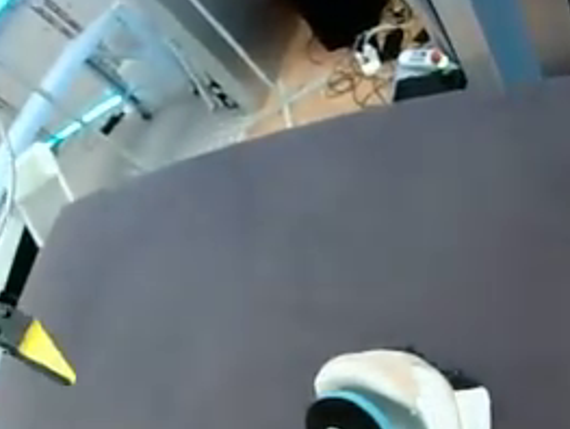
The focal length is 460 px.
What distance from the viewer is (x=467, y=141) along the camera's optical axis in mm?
397

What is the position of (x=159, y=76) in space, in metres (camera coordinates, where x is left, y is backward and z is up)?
(0.827, -2.872, 0.928)

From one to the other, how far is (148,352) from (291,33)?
2.078 metres

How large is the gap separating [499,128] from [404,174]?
10.1 cm

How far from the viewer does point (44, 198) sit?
5.382ft

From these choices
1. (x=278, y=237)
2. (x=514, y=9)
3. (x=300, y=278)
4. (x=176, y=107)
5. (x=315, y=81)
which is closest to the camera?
(x=300, y=278)

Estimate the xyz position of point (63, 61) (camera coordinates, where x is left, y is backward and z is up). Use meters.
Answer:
(1.249, -2.303, 0.910)

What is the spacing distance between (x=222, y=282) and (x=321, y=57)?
191.2 cm

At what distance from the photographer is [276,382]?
373mm

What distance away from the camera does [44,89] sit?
7.089ft

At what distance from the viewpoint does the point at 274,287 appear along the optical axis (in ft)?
1.430

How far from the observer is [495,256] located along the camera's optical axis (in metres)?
0.320

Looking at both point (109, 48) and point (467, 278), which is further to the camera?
point (109, 48)

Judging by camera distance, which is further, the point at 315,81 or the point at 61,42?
the point at 61,42

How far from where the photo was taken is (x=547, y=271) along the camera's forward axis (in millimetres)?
288

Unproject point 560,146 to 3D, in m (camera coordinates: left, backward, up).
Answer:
(-0.229, -0.336, 0.067)

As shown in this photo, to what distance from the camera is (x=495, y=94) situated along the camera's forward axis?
16.12 inches

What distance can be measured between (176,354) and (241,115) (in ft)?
6.379

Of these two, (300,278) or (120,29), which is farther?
(120,29)

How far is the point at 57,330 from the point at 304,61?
190.5 centimetres

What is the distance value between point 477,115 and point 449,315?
0.665 ft

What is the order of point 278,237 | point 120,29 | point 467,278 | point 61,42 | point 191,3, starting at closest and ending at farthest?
point 467,278 < point 278,237 < point 191,3 < point 120,29 < point 61,42

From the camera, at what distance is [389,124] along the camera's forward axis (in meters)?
0.469
